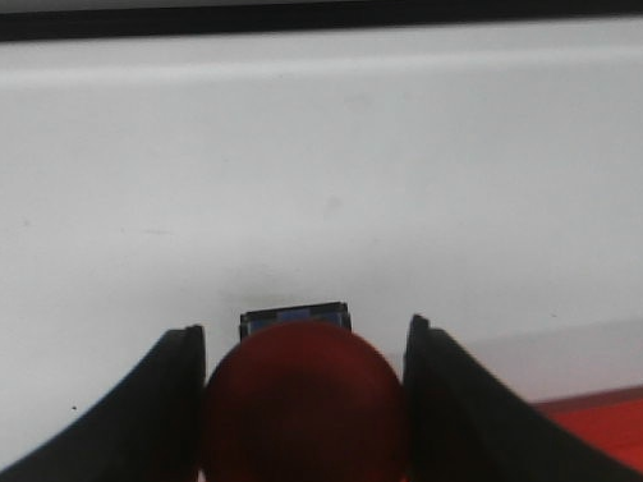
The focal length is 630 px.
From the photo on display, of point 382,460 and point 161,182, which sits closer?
point 382,460

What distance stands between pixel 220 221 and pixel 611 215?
18.8cm

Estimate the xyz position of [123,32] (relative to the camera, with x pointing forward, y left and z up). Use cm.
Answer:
(28.9, 9.2, 9.7)

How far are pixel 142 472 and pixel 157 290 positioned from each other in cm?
19.7

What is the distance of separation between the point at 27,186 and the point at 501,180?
21.8cm

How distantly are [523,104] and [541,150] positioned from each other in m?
0.03

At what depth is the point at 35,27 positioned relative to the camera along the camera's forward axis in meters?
0.28

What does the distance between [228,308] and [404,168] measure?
0.347 ft

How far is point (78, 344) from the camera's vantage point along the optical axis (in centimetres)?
26.3

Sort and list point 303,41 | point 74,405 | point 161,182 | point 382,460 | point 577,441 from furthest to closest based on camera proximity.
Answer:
1. point 303,41
2. point 161,182
3. point 74,405
4. point 382,460
5. point 577,441

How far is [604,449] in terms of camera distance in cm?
25.9

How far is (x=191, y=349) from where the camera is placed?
0.11 meters

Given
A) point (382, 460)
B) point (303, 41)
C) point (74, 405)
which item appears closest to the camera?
point (382, 460)

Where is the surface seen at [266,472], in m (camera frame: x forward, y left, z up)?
(0.106, 0.009, -0.039)

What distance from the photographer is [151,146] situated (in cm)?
28.2

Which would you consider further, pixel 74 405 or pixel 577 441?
pixel 74 405

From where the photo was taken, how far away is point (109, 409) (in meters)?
0.09

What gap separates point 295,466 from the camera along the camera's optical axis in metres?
0.10

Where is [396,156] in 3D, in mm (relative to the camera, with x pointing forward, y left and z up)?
(299, -36, 40)

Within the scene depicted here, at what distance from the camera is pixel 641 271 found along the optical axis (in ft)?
1.00

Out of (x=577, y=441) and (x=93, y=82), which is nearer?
(x=577, y=441)

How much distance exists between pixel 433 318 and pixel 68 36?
0.694ft

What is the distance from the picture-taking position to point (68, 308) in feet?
0.87
